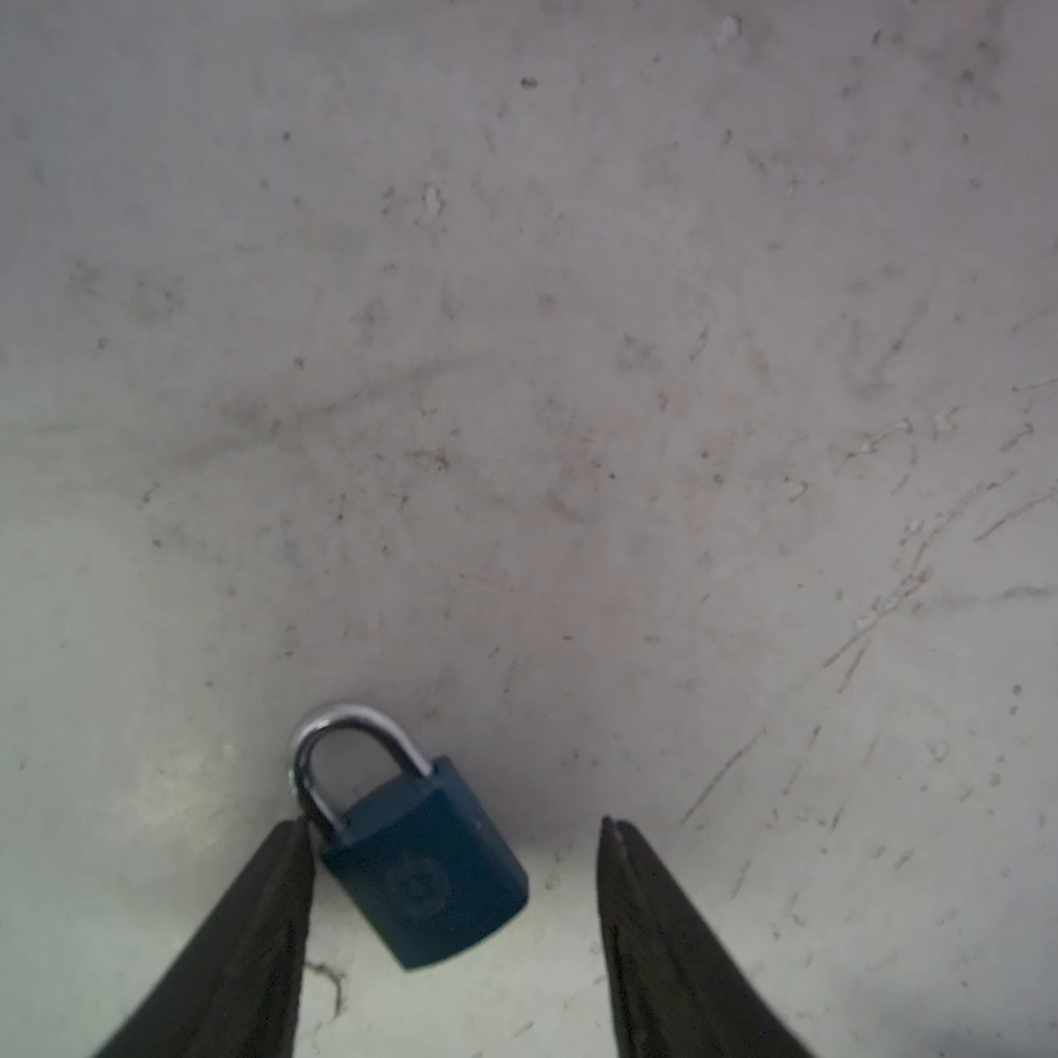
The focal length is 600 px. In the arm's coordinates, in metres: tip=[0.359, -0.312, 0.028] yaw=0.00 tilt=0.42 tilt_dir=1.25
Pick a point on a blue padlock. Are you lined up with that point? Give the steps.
Blue padlock: at (420, 861)
Where the gripper would land: (456, 865)
Gap right in the image ≈ -0.006 m
Gap up in the image ≈ 0.003 m
Image right, in the arm's axes = (cos(yaw), sin(yaw)) = (cos(0.00), sin(0.00)) = (1.000, 0.000)
Image up, in the arm's axes = (-sin(yaw), cos(yaw)) = (0.000, 1.000)
Move = gap right * image right + gap up * image up = -0.006 * (1.000, 0.000) + 0.003 * (0.000, 1.000) = (-0.006, 0.003) m
Target = tip + move = (0.359, -0.312) + (-0.006, 0.003) = (0.353, -0.309) m
Distance to move = sqrt((-0.006)^2 + 0.003^2) = 0.007 m
Lined up (within 0.02 m)? 0.007 < 0.02, so yes
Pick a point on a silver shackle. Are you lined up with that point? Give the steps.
Silver shackle: at (349, 714)
Where the gripper would land: (456, 865)
Gap right in the image ≈ -0.016 m
Gap up in the image ≈ 0.021 m
Image right, in the arm's axes = (cos(yaw), sin(yaw)) = (cos(0.00), sin(0.00)) = (1.000, 0.000)
Image up, in the arm's axes = (-sin(yaw), cos(yaw)) = (0.000, 1.000)
Move = gap right * image right + gap up * image up = -0.016 * (1.000, 0.000) + 0.021 * (0.000, 1.000) = (-0.016, 0.021) m
Target = tip + move = (0.359, -0.312) + (-0.016, 0.021) = (0.343, -0.291) m
Distance to move = sqrt((-0.016)^2 + 0.021^2) = 0.026 m
Lined up (within 0.02 m)? 0.026 >= 0.02, so no
